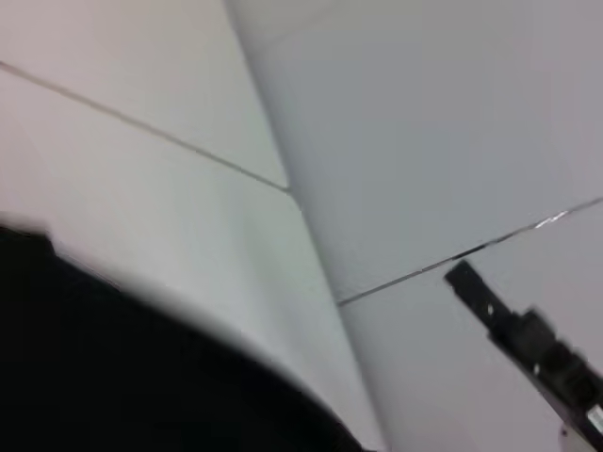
- So how far away from us is point column 347, row 94 in this picture? Report lengths in inches. A rough figure will do. Reply in plain English.
- Depth: 30 inches.
- Distance, point column 124, row 54 to point column 372, row 434? Report lengths in inches. A rough figure will do. Reply in plain English.
- Somewhere around 20 inches.
- point column 52, row 42 or point column 124, row 54 nearer to camera
Reply in plain English.
- I'd say point column 52, row 42.
- Please compute the straight-line distance between point column 347, row 94 and point column 70, row 64. Report lengths in inches. A rough figure will do. Reply in plain English.
- Roughly 17 inches.
- If I'm looking through this camera, how far away is point column 70, row 64? Report lengths in inches. A rough figure will do. Reply in plain English.
- I'd estimate 15 inches.
